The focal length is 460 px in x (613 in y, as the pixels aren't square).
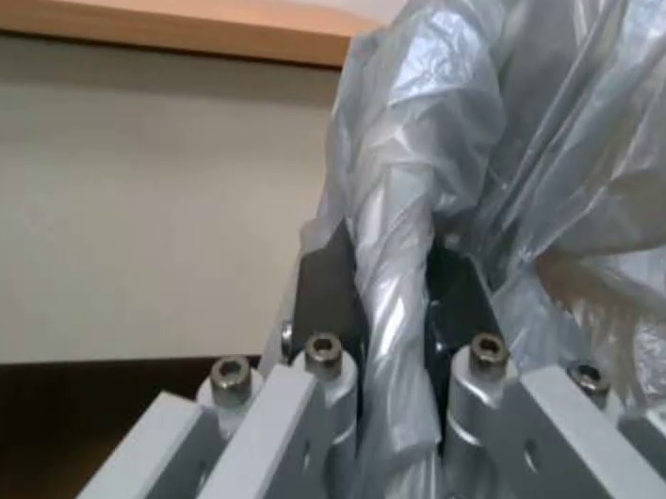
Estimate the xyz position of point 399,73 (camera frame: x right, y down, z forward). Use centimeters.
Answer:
(1.9, -3.8, 13.2)

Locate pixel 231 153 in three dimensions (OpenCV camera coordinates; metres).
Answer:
(-0.056, -0.040, 0.254)

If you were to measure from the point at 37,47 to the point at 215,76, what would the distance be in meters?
0.083

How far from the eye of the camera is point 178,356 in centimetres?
28.7

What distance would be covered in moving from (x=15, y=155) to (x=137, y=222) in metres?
0.062

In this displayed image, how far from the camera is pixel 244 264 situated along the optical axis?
27.7 centimetres

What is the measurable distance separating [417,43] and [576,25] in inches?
2.00

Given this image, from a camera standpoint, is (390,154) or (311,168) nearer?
(390,154)

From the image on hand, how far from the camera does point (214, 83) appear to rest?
240 mm

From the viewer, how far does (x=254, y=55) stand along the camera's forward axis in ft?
0.752

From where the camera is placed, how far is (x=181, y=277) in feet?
0.887

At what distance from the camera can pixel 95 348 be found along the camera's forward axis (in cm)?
27.3

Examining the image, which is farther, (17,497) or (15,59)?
(17,497)

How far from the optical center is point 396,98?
0.130 meters

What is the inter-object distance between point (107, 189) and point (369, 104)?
170 millimetres

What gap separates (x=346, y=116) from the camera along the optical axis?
0.490 feet

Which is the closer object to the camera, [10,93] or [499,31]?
[499,31]

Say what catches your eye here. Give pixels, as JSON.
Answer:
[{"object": "grey film", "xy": [387, 317]}]
